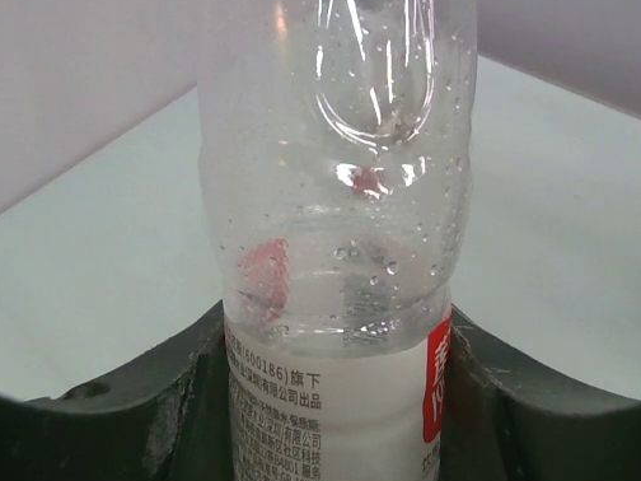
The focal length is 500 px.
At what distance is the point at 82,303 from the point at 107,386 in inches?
20.20

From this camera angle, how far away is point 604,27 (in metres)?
0.632

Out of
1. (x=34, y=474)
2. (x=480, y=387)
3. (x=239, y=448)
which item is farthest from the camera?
(x=239, y=448)

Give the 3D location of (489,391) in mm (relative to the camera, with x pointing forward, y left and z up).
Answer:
(75, -26, -23)

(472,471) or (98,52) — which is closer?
(472,471)

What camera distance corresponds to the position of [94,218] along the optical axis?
0.610m

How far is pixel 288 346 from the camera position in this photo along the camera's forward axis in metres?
0.089

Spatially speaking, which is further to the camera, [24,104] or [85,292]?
[24,104]

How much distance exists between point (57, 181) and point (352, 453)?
0.669m

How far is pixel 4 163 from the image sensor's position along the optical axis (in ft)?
2.017

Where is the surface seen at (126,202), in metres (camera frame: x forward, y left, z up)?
(0.618, 0.237, 0.046)

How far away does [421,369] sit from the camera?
3.63 inches

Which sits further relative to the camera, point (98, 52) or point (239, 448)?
point (98, 52)

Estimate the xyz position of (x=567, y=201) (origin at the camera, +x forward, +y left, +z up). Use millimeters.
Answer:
(543, -278, 44)

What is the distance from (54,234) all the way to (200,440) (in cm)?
59.7

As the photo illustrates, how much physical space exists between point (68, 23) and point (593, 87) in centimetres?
69.7

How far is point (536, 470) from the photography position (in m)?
0.054

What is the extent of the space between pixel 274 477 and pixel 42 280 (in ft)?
1.819

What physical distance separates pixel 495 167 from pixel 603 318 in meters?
0.214

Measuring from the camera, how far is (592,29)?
0.646 m

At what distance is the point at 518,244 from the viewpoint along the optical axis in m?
0.518

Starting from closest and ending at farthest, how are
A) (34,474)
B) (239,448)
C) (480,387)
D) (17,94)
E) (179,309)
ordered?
(34,474)
(480,387)
(239,448)
(179,309)
(17,94)

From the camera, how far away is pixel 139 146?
67.5cm
